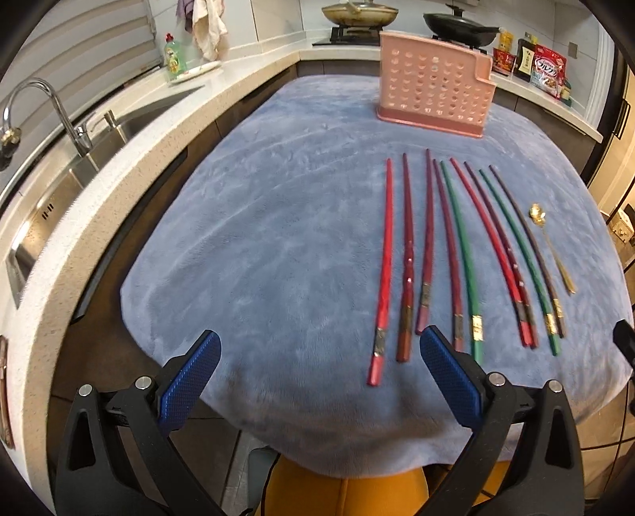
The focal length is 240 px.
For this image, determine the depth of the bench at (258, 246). 208 mm or so.
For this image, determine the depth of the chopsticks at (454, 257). 184 mm or so.
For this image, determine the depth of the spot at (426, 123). 312 mm or so.
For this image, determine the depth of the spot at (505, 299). 162 mm or so.
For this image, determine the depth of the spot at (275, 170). 268 mm or so.
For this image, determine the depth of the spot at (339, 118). 336 mm or so.
